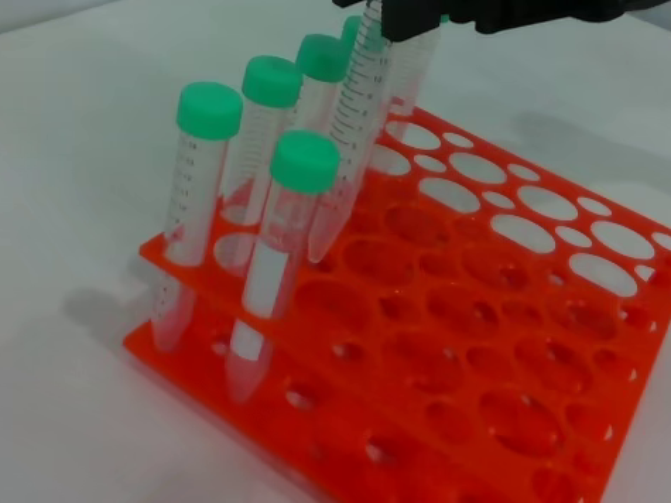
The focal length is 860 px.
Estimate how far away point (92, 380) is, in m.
0.302
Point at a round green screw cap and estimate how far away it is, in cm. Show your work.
Pixel: (209, 108)
Endpoints: (178, 105), (240, 116)
Size in the image = √((240 − 178)² + (116 − 105)²) = 63 px
True size ≈ 1.9 cm
Depth = focal length × true size / size in the image = 860 × 1.9 / 63 = 25.9 cm
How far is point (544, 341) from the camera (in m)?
0.324
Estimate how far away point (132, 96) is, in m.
0.474
